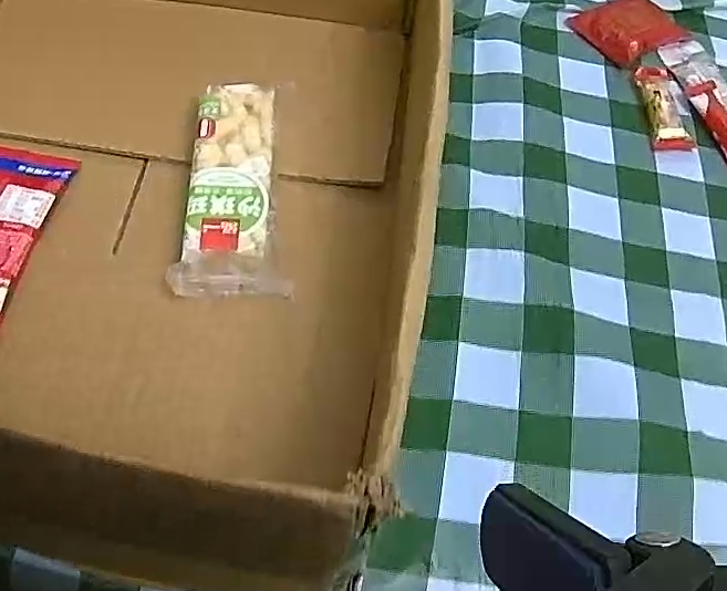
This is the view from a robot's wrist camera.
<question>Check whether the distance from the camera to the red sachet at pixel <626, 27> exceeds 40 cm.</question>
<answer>yes</answer>
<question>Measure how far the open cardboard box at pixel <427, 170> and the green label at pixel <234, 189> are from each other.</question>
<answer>I'd say 11.7 cm.</answer>
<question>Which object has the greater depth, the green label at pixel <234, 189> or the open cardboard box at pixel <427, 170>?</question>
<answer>The green label lies farther out.</answer>
